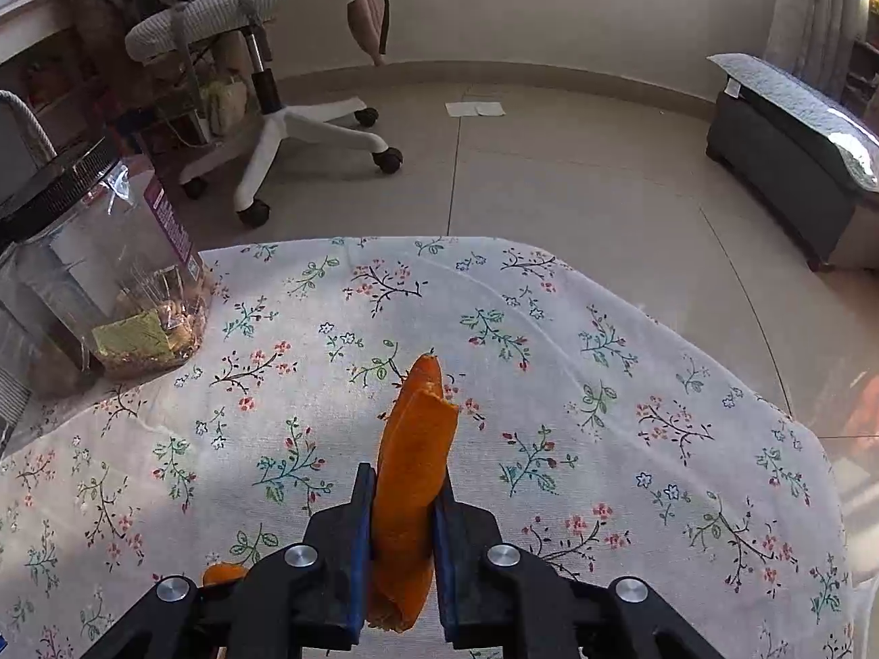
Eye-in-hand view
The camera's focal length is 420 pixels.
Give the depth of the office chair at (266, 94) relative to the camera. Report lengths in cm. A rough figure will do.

77

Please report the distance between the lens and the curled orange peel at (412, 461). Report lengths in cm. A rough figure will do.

9

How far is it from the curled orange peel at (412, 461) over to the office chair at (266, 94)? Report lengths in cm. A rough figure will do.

100

